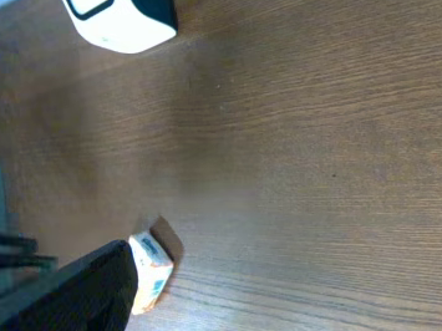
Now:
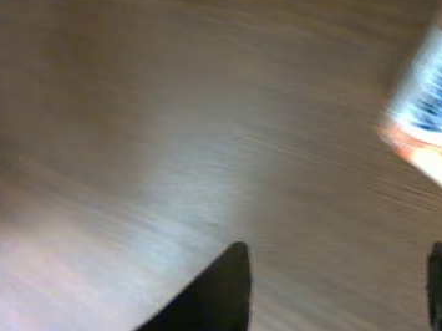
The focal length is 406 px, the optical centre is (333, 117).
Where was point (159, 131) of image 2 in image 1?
[138, 215]
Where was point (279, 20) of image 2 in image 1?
[178, 146]
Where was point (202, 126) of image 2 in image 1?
[156, 204]
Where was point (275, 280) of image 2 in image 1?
[198, 272]
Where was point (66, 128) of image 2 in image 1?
[91, 235]
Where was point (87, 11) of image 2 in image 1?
[99, 166]
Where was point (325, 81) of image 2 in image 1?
[198, 165]
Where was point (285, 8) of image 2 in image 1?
[179, 140]
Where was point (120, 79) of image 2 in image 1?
[117, 195]
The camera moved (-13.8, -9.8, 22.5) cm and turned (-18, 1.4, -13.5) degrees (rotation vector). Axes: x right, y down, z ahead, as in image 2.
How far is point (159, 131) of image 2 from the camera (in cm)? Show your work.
Same point in image 1: (138, 215)
Lens distortion: small
Corrected for the turn = (138, 215) rotated by (18, -1.4, 13.5) degrees = (125, 38)
Disparity in y = 38 - 131 = -93 px
Pixels from centre = 38 - 117 = -79 px
Depth = (focal length * move down - pixels from centre * move ahead) / disparity = (406 * (-9.8) - (-79) * 22.5) / (-93) = (-3978.8 - (-1777.5)) / (-93) = -2201.3 / (-93) = 23.7 cm
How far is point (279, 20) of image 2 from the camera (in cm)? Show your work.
Same point in image 1: (178, 146)
Lens distortion: small
Corrected for the turn = (178, 146) rotated by (18, -1.4, 13.5) degrees = (173, -24)
Disparity in x = 173 - 279 = -106 px
Pixels from centre = 173 - 333 = -160 px
Depth = (focal length * move right - pixels from centre * move ahead) / disparity = (406 * (-13.8) - (-160) * 22.5) / (-106) = (-5602.8 - (-3600)) / (-106) = -2002.8 / (-106) = 18.9 cm
